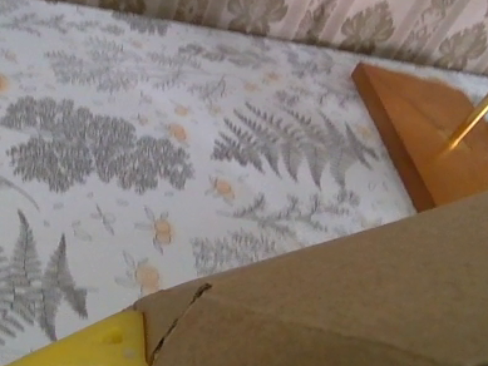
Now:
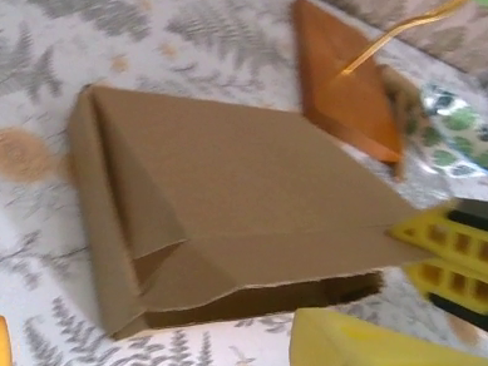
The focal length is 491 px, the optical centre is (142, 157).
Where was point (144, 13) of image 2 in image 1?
[180, 144]
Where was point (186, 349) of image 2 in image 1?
out of view
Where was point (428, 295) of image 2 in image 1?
out of view
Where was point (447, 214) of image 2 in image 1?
out of view
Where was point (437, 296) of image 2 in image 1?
out of view
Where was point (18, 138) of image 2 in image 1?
out of view
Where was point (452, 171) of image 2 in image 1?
out of view
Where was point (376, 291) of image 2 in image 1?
out of view
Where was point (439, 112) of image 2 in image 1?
out of view
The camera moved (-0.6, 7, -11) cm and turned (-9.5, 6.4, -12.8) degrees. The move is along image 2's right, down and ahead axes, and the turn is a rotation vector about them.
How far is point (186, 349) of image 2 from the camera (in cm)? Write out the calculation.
In image 1: out of view, so can't triangulate
Depth ≈ 28.5 cm
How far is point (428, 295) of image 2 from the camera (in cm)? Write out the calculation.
In image 1: out of view, so can't triangulate
Depth ≈ 24.4 cm
